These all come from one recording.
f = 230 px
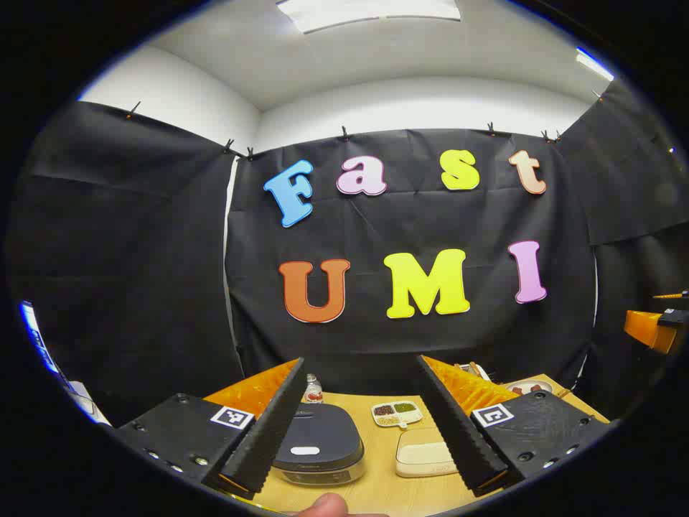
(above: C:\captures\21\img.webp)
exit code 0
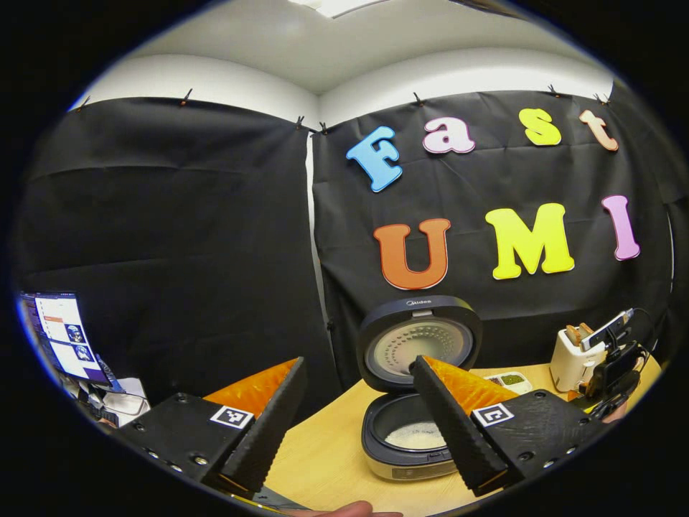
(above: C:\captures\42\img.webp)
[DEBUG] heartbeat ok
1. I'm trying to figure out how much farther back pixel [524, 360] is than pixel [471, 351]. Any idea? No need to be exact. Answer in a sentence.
The additional distance from the camera to pixel [524, 360], beyond pixel [471, 351], is 0.23 metres.
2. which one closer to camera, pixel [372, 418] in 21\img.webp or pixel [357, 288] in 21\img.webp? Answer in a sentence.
Looking at pixel [372, 418] in 21\img.webp and pixel [357, 288] in 21\img.webp, the camera sits closer to pixel [372, 418] in 21\img.webp.
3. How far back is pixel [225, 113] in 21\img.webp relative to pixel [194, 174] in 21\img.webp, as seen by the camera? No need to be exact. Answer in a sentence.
How much farther pixel [225, 113] in 21\img.webp is than pixel [194, 174] in 21\img.webp from the camera: 0.50 metres.
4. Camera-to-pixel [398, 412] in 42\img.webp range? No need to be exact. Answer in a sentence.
The estimated depth of pixel [398, 412] in 42\img.webp from the camera is 0.34 metres.
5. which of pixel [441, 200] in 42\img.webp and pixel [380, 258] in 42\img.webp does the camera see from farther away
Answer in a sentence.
Depth comparison of pixel [441, 200] in 42\img.webp and pixel [380, 258] in 42\img.webp: the farther is pixel [380, 258] in 42\img.webp.
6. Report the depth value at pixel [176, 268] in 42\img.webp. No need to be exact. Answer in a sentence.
In camera coordinates, pixel [176, 268] in 42\img.webp has a depth of 0.60 metres.
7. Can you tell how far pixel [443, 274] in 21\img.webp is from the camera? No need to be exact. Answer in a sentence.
Pixel [443, 274] in 21\img.webp has a depth from the camera of 0.80 metres.
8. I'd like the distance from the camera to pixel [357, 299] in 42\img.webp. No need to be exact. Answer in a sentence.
Pixel [357, 299] in 42\img.webp appears at a camera distance of 0.98 metres.
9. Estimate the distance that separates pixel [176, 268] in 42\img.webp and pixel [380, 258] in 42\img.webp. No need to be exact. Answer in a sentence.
Pixel [176, 268] in 42\img.webp and pixel [380, 258] in 42\img.webp sit about 0.78 metres from each other.
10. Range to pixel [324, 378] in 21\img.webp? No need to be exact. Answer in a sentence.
Pixel [324, 378] in 21\img.webp appears at a camera distance of 0.82 metres.
